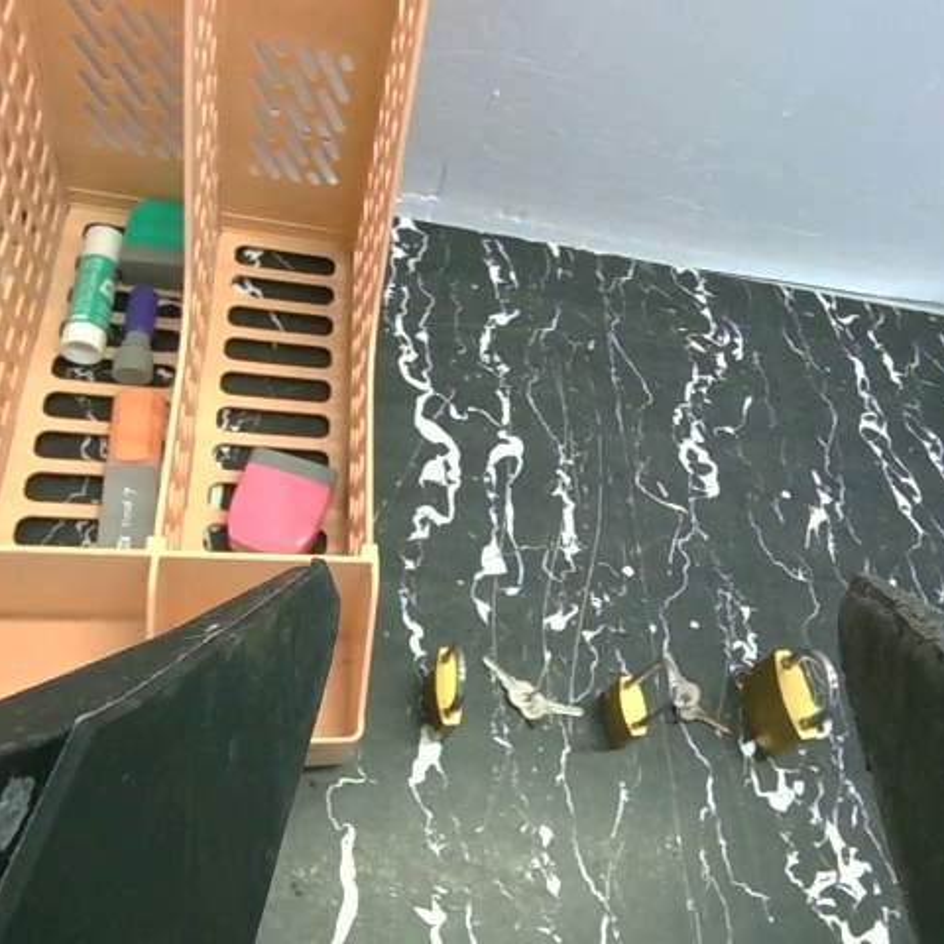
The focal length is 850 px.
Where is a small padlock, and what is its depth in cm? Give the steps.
Position in the image: (785, 716)
Opposite edges: (773, 654), (808, 740)
Apparent size = sqrt((808 - 773)**2 + (740 - 654)**2) = 93 px
Physical size ~ 4.6 cm
Distance = focal length * physical size / apparent size = 850 * 4.6 / 93 = 42.0 cm
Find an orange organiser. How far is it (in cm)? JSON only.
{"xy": [34, 113], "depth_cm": 40.6}
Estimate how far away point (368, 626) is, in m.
0.349
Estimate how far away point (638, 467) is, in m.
0.536
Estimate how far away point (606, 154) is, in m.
0.579
